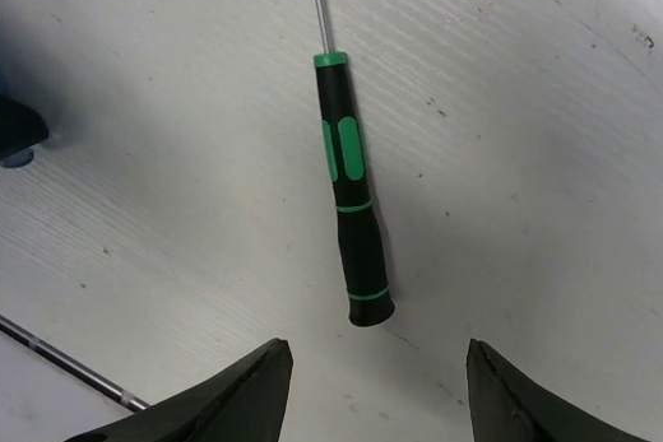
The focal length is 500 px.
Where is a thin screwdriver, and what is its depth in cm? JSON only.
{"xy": [369, 299], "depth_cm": 19.2}
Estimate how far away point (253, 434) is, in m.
0.112
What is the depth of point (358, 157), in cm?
16.9
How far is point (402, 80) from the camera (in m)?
0.159
